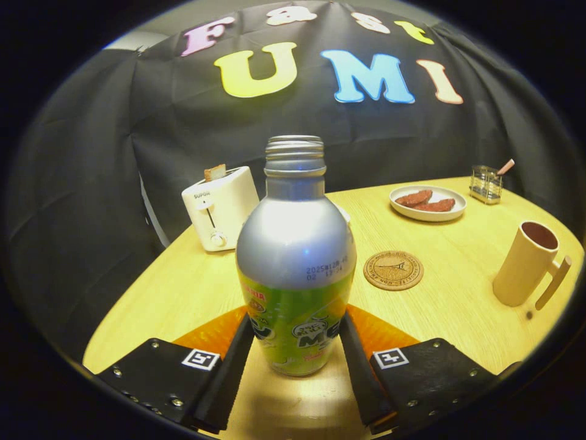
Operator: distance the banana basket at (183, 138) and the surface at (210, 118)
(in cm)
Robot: I can't see the banana basket here.
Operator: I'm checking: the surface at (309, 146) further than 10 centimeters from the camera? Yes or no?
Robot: no
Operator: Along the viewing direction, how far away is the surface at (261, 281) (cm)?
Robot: approximately 8.3 centimeters
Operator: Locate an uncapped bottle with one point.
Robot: (295, 256)
